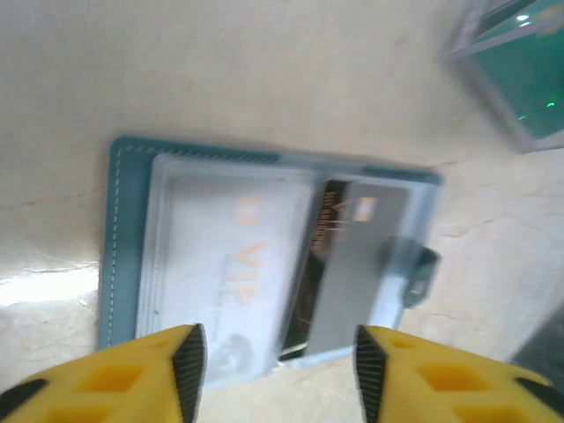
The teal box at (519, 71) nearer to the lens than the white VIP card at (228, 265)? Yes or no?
No

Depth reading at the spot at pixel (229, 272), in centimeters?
12.7

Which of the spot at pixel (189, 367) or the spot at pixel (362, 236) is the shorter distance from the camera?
spot at pixel (189, 367)

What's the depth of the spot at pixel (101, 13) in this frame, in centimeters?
9.2

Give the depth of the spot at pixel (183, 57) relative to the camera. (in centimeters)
10.6

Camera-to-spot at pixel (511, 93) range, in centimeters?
16.8

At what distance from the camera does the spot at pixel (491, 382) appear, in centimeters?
6.1

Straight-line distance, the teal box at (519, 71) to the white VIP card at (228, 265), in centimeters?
15.7

